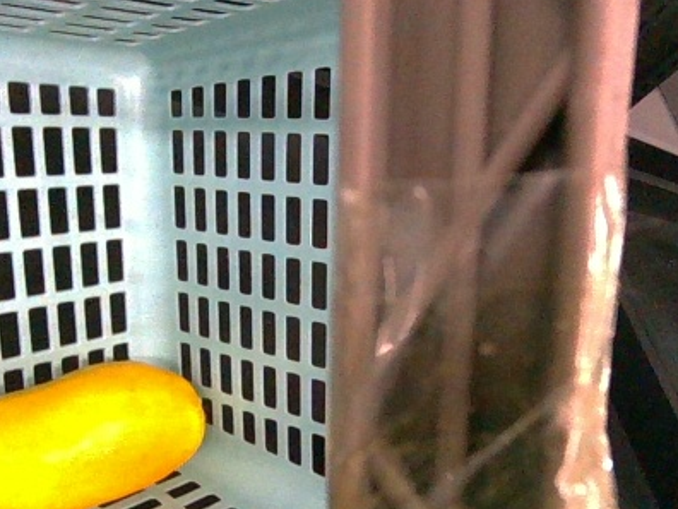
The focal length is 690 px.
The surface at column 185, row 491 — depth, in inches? Maybe 12.3 inches.
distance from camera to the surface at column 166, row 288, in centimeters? Roughly 35.1 centimeters.
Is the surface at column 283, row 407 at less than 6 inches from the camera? No.
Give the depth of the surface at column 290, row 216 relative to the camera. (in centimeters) Roughly 28.3 centimeters from the viewpoint.
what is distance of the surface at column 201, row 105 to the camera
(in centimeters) Approximately 31.1 centimeters.
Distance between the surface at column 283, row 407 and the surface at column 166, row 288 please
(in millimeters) I'd say 93 millimeters.
